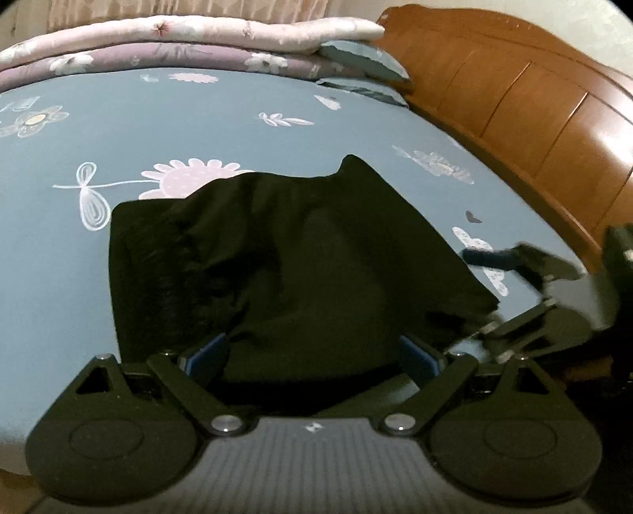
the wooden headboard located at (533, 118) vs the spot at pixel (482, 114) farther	The spot at pixel (482, 114).
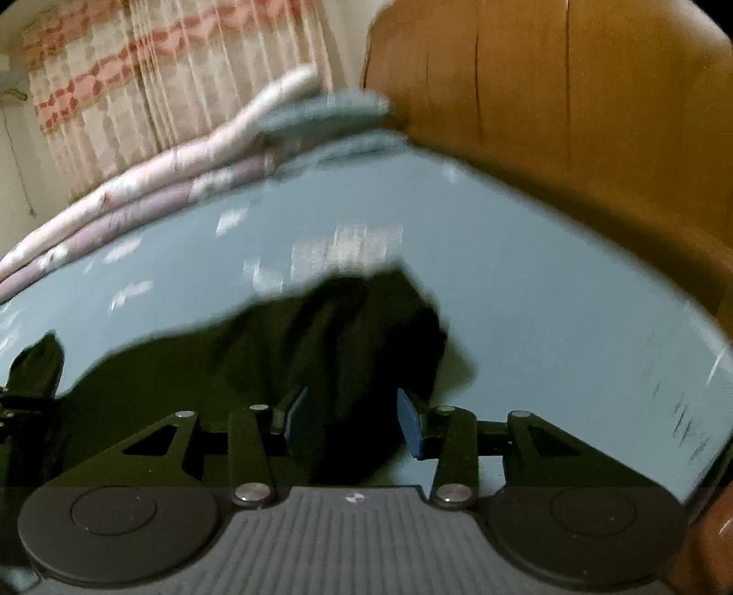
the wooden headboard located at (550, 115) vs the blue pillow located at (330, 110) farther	The blue pillow.
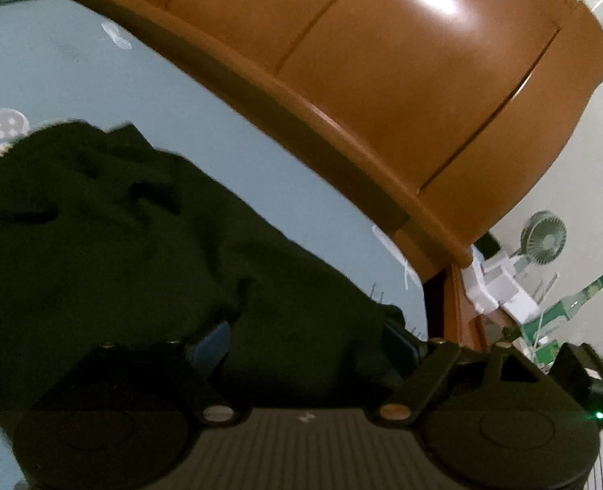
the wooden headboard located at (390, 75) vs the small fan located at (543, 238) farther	The small fan.
